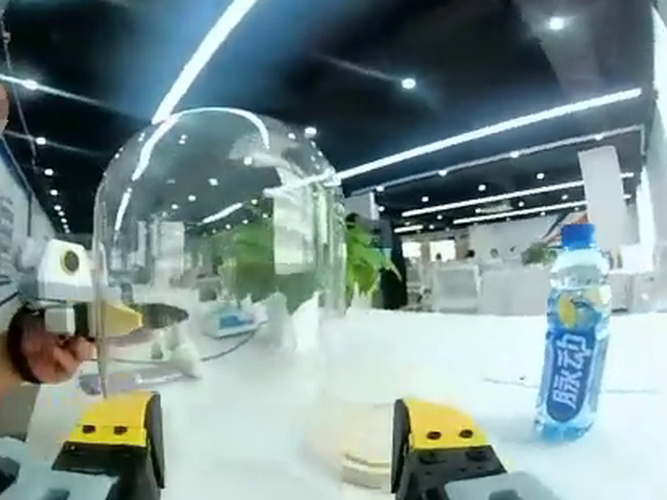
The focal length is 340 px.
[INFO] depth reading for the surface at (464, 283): 2.9 meters
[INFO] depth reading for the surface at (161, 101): 3.0 meters
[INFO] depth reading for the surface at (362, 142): 4.4 meters
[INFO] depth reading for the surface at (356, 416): 0.3 meters
